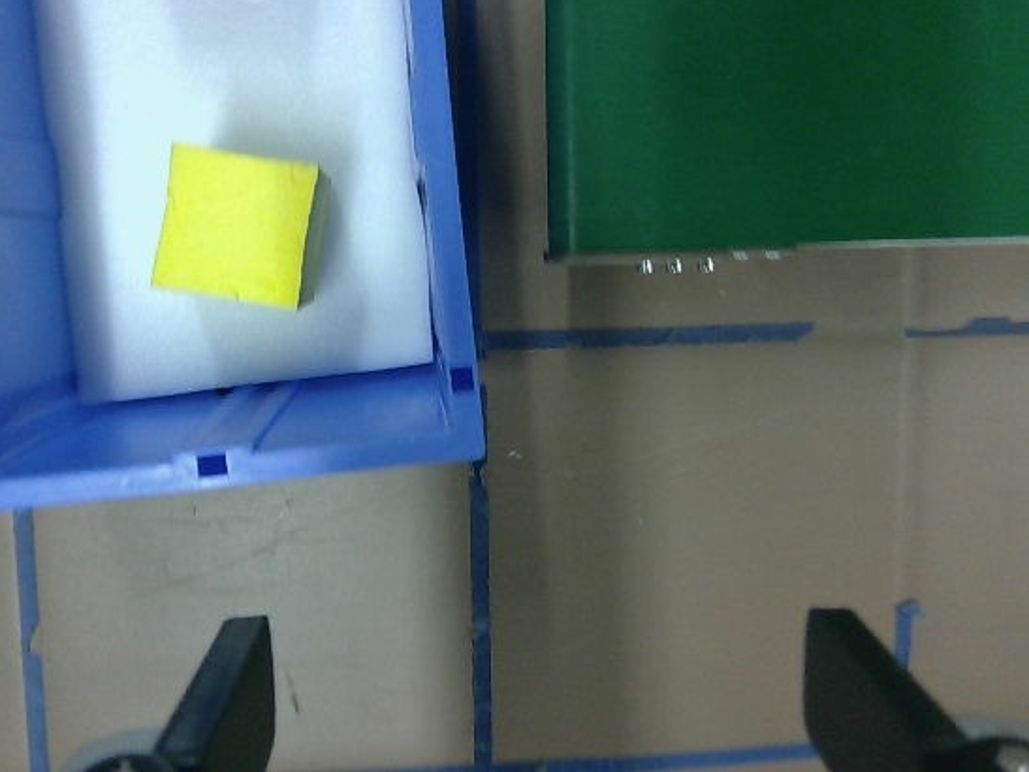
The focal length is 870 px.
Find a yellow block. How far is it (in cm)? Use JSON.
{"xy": [236, 225], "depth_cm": 36.1}
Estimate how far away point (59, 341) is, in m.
0.403
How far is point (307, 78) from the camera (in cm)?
41.3
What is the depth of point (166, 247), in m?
0.361
